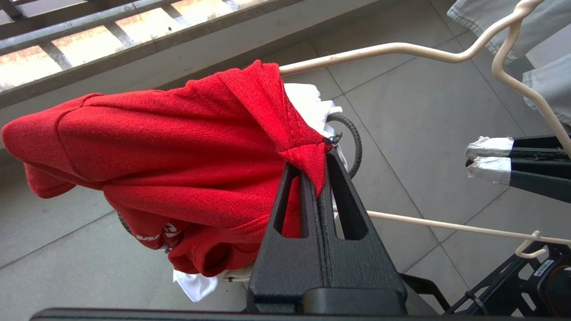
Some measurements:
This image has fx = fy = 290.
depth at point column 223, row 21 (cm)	67.3
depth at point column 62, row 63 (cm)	56.7
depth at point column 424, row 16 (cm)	111.5
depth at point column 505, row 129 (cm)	109.7
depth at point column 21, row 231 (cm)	71.8
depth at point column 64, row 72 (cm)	56.6
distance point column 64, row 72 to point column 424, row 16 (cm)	118.5
